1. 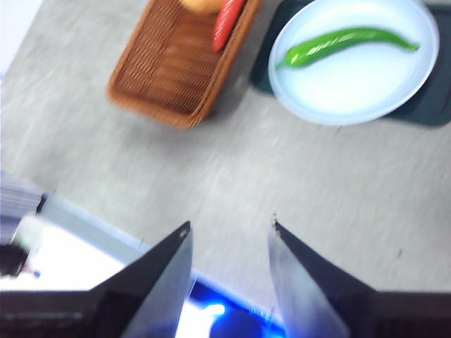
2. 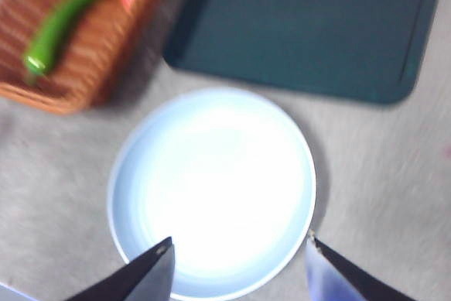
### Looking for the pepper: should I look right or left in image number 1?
Right.

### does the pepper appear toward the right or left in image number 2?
Left.

